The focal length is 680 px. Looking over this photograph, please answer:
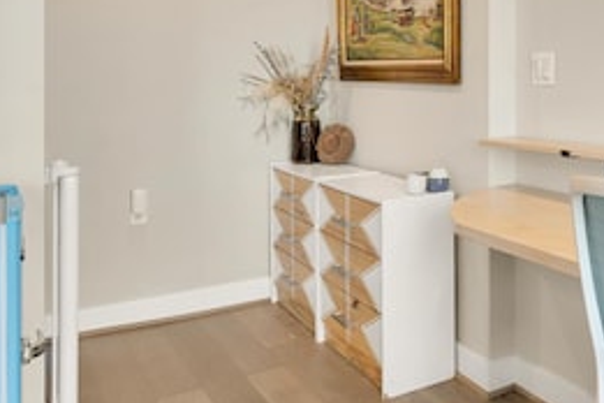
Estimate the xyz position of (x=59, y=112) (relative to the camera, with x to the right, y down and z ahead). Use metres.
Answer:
(-1.08, -0.44, 3.52)

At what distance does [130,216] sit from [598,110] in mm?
2402

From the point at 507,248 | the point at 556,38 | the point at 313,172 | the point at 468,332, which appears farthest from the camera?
the point at 313,172

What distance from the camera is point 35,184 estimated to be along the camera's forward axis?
2437 millimetres

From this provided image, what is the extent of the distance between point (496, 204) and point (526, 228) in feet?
1.10

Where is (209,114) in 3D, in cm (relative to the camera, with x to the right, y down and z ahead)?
(-45, -47, 376)

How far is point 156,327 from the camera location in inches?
147

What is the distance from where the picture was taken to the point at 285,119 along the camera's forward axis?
3.92 metres

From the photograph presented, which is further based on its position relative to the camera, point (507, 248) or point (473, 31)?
point (473, 31)

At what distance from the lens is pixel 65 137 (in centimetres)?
355

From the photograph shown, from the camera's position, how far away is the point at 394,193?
2.80 meters

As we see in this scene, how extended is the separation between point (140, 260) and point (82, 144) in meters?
0.64

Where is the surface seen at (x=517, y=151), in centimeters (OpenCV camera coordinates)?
(85, -19, 259)

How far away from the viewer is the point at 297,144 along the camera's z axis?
3.77m

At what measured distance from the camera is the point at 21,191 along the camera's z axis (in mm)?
2418

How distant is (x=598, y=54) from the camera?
212 centimetres

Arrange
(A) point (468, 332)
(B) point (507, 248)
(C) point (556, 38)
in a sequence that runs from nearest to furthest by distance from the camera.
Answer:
(B) point (507, 248) < (C) point (556, 38) < (A) point (468, 332)

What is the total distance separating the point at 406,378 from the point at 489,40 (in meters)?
1.36

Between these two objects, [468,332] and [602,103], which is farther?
[468,332]

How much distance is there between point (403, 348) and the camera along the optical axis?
276 cm

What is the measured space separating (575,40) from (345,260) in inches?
54.0

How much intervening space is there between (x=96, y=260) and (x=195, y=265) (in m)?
0.46

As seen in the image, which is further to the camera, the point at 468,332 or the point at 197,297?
the point at 197,297
